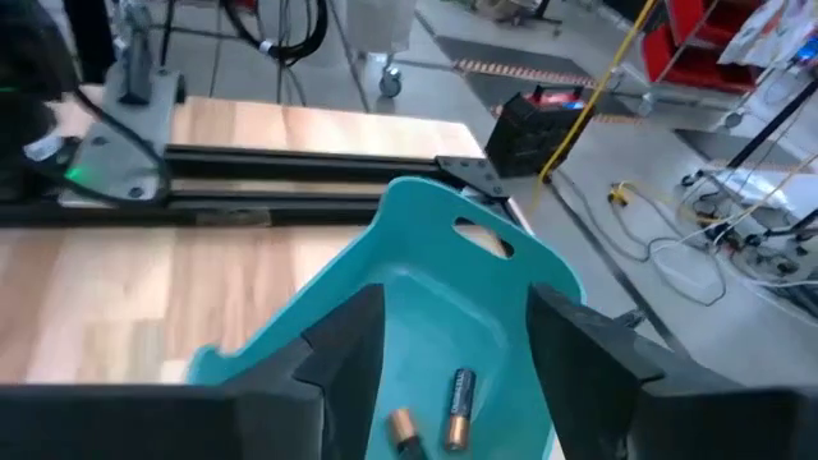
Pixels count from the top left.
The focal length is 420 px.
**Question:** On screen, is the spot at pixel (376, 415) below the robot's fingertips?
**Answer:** Yes.

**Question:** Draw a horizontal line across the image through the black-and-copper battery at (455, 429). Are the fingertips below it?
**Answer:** No.

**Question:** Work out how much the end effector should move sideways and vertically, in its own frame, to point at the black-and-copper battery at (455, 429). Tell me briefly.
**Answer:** Go 1.3 centimetres to the right and 13.5 centimetres down.

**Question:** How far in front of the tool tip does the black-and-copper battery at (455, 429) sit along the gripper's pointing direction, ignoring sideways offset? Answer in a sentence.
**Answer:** The forward offset of the black-and-copper battery at (455, 429) from the gripper's fingertips along the approach axis is 8.7 centimetres.

